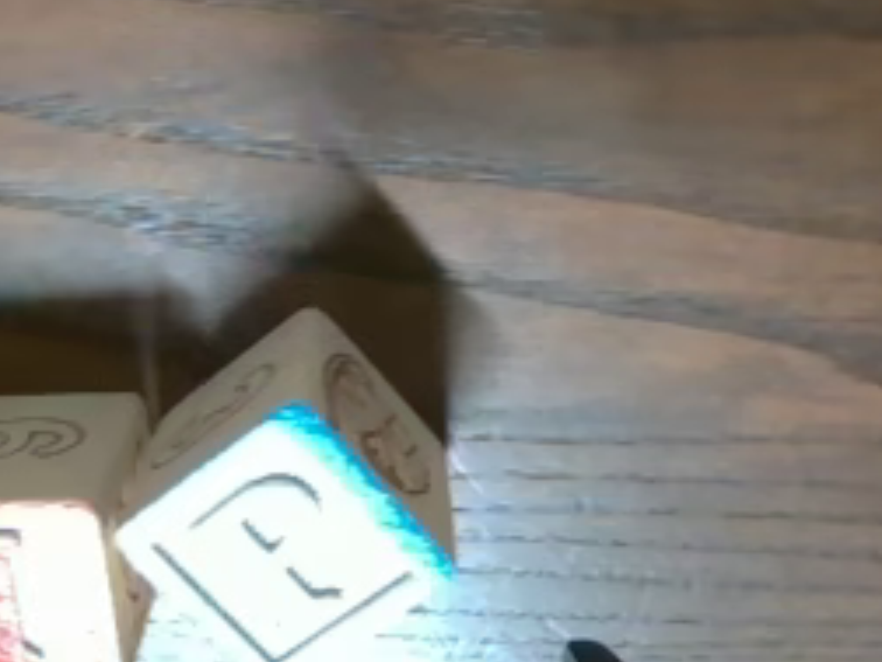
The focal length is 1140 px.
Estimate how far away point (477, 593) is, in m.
0.17
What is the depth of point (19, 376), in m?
0.16
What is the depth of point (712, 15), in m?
0.14
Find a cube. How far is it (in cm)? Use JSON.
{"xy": [292, 485], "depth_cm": 12.9}
